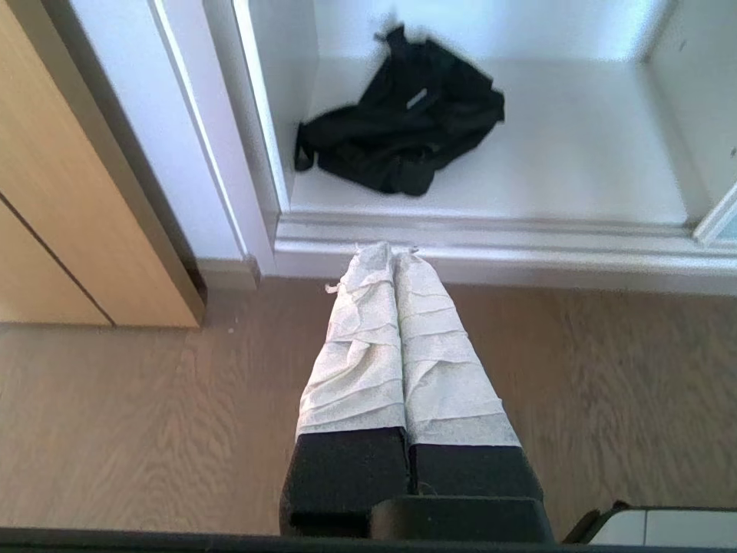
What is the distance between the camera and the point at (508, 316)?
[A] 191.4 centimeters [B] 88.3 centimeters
B

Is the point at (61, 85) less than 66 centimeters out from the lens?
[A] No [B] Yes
B

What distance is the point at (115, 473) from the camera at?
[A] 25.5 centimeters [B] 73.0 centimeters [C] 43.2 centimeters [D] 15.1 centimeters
B

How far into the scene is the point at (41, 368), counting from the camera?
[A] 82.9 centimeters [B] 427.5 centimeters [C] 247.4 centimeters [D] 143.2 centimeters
A

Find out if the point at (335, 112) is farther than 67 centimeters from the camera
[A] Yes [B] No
A

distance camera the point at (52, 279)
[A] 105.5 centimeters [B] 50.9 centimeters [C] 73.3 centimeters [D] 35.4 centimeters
C

